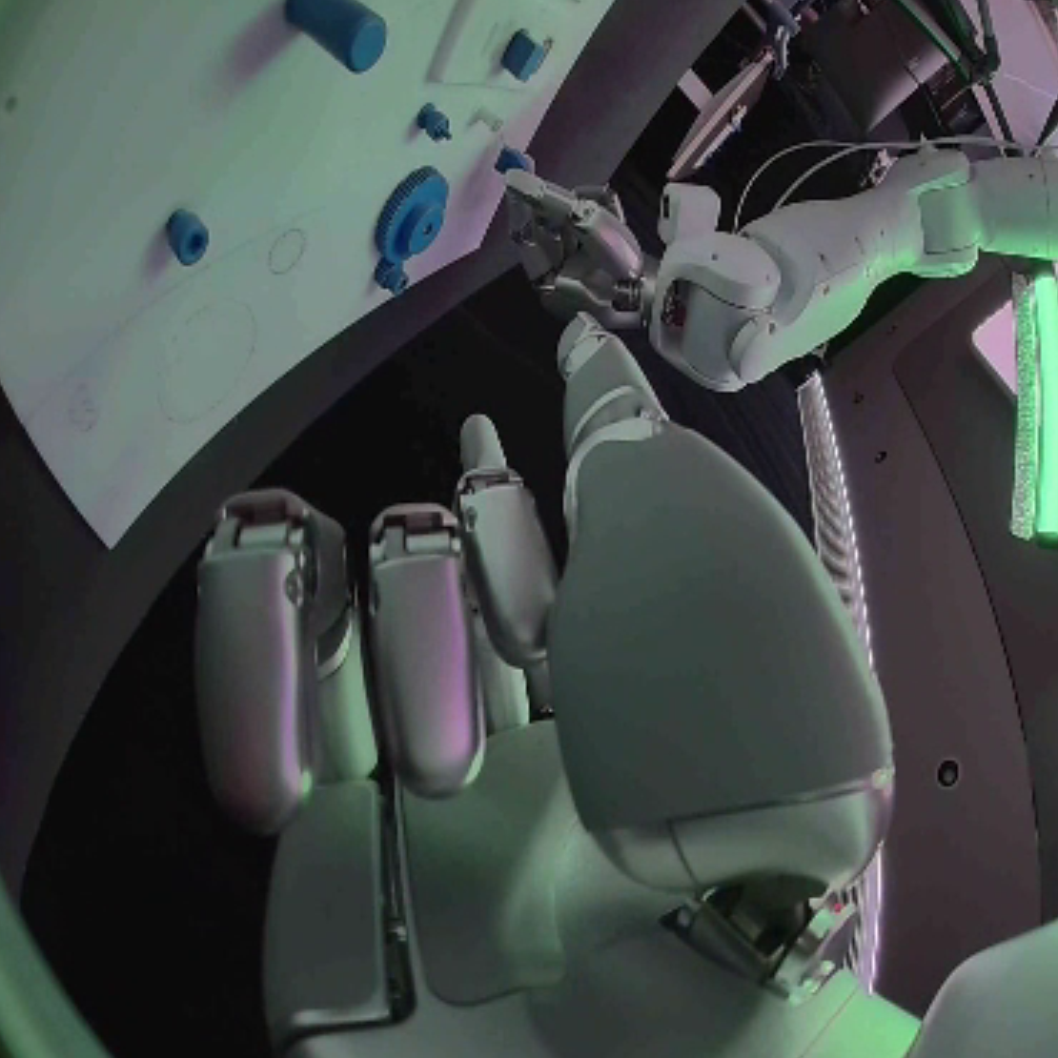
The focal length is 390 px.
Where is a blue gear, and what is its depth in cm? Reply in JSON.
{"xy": [413, 218], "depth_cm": 21.5}
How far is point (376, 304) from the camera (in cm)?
27.4
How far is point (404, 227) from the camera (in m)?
0.216
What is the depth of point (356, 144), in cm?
14.3
